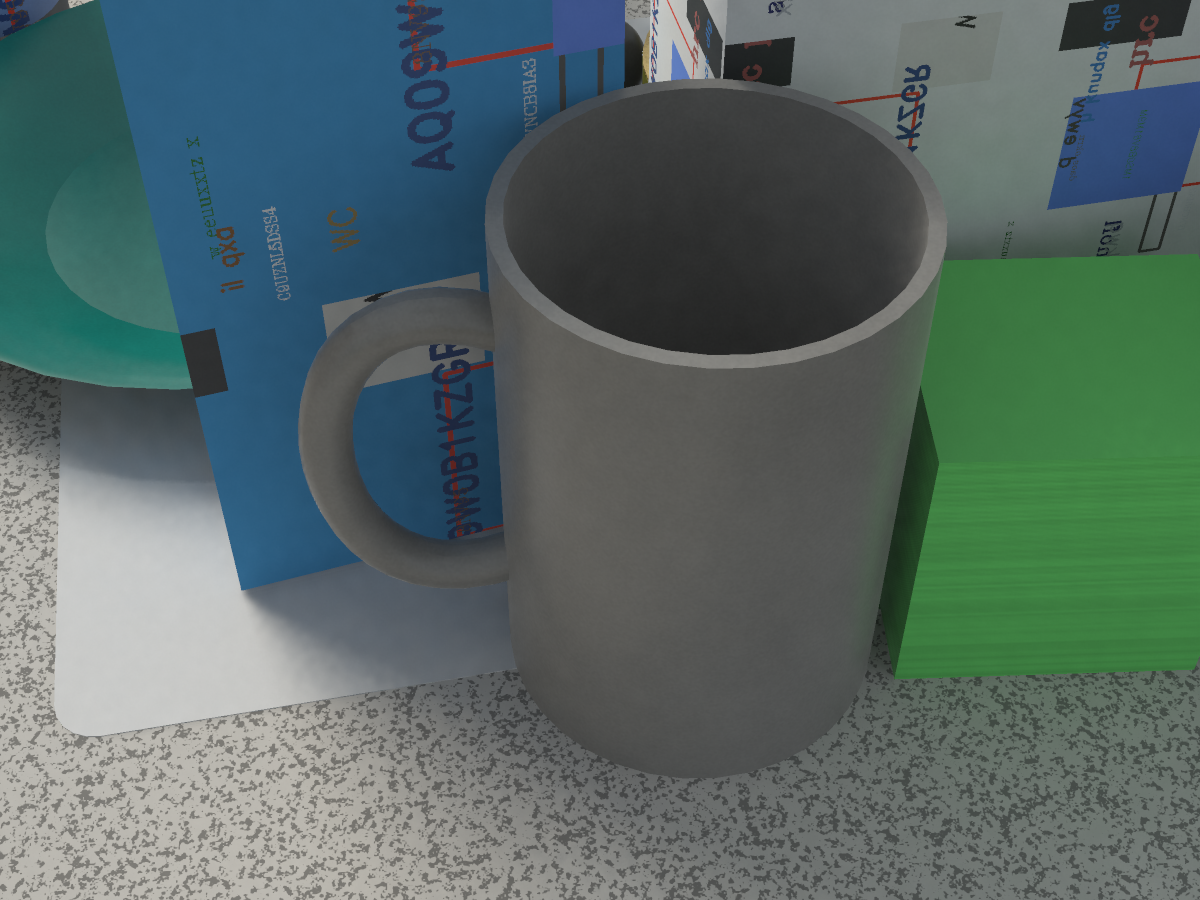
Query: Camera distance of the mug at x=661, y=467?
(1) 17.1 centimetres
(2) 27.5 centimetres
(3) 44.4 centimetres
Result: 2
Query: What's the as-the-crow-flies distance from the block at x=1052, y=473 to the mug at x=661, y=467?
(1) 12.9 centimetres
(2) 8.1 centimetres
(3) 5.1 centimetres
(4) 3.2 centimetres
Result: 2
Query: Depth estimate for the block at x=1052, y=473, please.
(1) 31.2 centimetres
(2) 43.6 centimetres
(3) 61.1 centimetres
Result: 1
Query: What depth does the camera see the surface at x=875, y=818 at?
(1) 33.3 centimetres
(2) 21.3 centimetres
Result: 1
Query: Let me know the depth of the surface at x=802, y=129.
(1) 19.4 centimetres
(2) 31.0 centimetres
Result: 2
